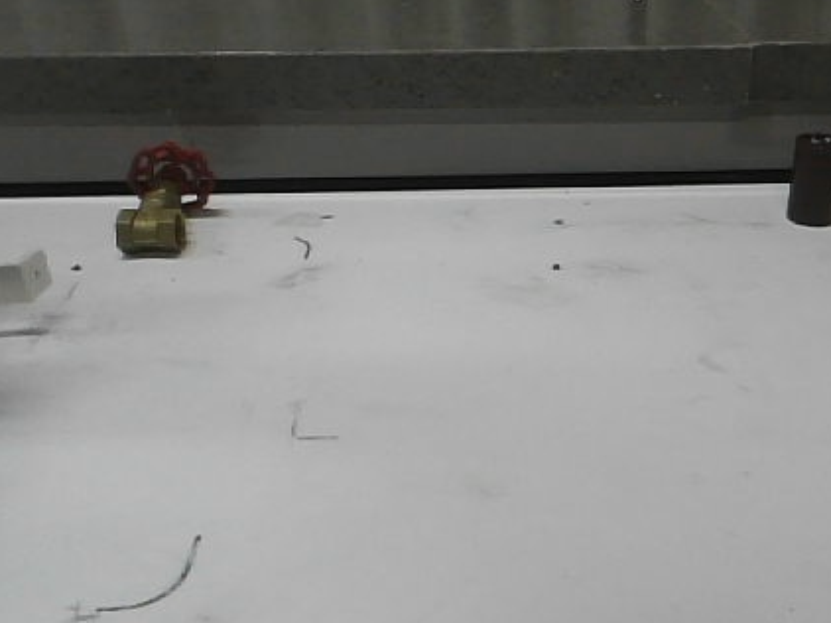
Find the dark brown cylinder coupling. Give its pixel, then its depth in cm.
(820, 158), 57.4 cm
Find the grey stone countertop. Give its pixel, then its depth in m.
(264, 22), 1.255 m
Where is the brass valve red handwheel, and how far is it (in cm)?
(168, 178), 59.8 cm
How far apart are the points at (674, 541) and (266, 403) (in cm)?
18.7
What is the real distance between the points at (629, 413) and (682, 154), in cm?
28.8
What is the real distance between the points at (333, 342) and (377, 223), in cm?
15.0
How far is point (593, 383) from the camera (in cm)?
43.8
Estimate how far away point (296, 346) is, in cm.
47.2
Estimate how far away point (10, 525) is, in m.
0.35
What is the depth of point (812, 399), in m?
0.42
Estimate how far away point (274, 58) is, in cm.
61.9
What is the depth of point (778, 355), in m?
0.46
